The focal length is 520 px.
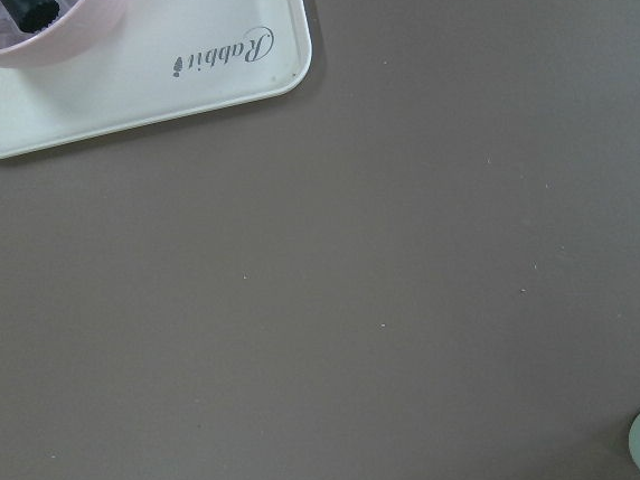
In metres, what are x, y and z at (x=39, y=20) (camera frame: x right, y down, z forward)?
(-0.200, -0.157, 0.370)

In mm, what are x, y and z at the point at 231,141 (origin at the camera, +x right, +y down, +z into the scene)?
(-72, -80, 421)

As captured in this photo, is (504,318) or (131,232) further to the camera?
(131,232)

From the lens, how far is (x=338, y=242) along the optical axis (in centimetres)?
40.7

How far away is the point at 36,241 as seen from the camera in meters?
0.433

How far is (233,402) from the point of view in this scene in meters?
0.407

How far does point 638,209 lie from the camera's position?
38.5cm

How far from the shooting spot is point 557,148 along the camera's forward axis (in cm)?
39.4

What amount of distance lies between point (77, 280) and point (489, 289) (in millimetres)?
328

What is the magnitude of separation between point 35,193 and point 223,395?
0.755ft

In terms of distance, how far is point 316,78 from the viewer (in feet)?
1.367

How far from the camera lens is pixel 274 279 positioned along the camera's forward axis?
1.345ft

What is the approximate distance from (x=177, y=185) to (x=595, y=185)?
1.065ft

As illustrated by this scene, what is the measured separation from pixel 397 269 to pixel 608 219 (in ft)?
0.525

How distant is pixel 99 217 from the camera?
1.406 ft

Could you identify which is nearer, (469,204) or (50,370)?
(469,204)

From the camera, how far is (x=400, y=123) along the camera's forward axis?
40.7cm

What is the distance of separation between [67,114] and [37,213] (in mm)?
86

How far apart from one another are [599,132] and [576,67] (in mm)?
53

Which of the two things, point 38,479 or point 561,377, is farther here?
point 38,479

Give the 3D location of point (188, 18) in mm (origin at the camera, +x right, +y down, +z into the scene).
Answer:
(-108, -182, 427)
